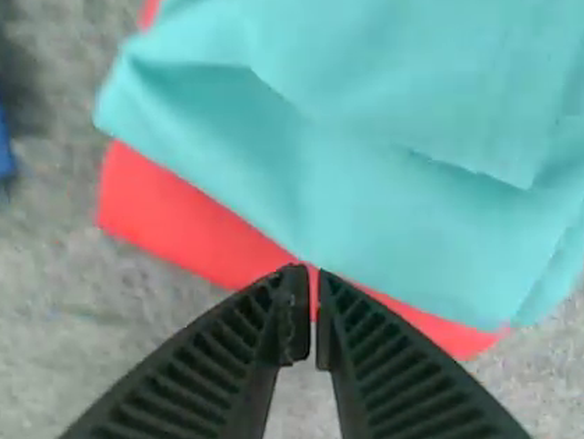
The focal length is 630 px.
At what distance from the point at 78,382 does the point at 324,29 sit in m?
0.192

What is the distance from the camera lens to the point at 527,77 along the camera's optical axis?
0.142 m

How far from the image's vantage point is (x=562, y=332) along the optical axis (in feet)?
0.886

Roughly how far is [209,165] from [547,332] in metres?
0.172

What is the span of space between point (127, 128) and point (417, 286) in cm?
9.7

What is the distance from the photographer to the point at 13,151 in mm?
247

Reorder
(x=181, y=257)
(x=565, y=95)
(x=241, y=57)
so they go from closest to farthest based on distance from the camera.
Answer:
(x=565, y=95) < (x=241, y=57) < (x=181, y=257)

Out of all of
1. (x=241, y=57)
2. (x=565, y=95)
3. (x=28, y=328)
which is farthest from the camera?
(x=28, y=328)

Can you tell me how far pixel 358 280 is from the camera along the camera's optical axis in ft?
0.627

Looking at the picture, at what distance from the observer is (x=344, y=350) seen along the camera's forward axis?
109 mm

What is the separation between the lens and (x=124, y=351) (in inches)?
10.67

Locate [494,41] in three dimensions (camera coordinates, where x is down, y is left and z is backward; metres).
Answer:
(-0.042, -0.048, -0.144)

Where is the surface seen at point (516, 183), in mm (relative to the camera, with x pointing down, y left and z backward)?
(-9, -57, -154)

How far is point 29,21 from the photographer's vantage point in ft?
0.764

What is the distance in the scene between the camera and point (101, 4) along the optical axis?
23.1 centimetres

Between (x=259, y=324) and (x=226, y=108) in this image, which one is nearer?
(x=259, y=324)

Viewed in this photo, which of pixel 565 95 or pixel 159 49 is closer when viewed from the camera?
pixel 565 95

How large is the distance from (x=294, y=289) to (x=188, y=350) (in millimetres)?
31

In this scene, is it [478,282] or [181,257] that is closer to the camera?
[478,282]

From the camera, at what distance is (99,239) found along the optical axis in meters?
0.257

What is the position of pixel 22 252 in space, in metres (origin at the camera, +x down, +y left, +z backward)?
(0.013, 0.104, -0.259)

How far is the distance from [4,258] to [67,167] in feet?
0.146

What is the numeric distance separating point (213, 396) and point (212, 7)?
0.336 feet
